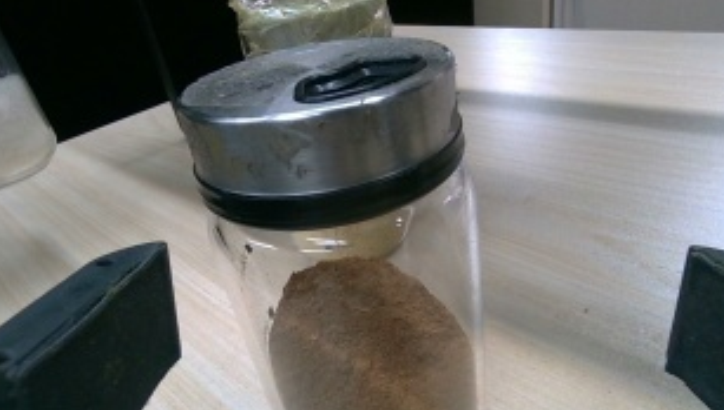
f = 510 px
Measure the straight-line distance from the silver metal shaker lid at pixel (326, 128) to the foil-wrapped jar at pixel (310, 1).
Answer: about 0.110 metres
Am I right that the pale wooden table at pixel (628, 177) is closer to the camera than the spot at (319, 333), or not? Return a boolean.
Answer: false
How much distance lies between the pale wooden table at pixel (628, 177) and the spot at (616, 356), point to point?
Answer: about 0.123 metres
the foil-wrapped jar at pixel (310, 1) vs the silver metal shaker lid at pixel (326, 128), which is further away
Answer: the foil-wrapped jar
